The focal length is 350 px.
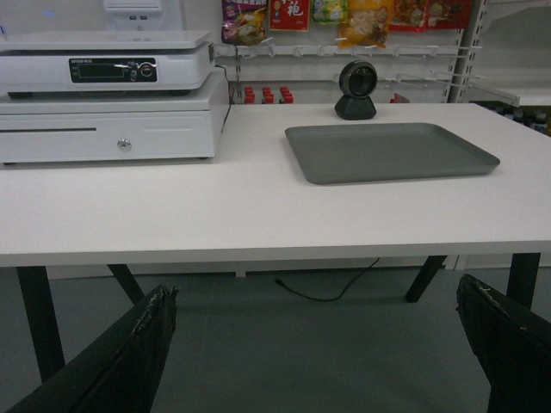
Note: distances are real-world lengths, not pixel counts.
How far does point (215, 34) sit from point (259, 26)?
0.179 meters

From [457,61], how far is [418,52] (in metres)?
0.206

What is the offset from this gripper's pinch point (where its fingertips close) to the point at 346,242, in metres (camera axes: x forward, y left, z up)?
(0.319, -0.070, -0.013)

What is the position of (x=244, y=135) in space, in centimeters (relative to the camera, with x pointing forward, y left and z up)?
(77.2, 8.2, 17.2)

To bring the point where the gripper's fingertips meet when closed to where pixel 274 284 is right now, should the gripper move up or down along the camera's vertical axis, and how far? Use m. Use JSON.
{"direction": "down", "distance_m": 0.276}

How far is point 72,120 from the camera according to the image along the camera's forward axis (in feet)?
1.866

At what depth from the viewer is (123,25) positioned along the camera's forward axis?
0.831m

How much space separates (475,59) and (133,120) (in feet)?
4.772

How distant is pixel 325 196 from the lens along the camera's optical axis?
0.517 m

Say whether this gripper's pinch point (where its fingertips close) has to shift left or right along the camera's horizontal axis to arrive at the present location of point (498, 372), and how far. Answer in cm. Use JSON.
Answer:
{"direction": "right", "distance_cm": 4.5}

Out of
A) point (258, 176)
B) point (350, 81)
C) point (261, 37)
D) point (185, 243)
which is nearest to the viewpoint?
point (185, 243)

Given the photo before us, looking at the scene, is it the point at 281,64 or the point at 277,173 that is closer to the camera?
the point at 277,173

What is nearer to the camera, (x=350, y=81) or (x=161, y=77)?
(x=161, y=77)

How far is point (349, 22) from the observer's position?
4.303 feet

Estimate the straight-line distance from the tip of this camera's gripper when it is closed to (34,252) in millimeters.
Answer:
422

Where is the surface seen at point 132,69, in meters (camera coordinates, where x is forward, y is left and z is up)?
(0.542, 0.233, 0.225)

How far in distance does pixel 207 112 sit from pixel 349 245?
0.334 m

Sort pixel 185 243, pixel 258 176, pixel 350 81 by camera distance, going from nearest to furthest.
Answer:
pixel 185 243, pixel 258 176, pixel 350 81

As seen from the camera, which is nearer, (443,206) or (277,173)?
(443,206)

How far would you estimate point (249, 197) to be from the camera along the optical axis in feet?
1.693

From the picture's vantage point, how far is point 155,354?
0.088 metres

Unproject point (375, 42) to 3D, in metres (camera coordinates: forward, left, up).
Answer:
(1.343, -0.367, 0.662)

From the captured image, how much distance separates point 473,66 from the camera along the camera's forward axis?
145.7cm

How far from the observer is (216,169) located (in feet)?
1.972

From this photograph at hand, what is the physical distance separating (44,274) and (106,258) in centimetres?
37.8

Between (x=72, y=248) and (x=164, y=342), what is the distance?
38.0cm

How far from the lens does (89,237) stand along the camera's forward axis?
0.428m
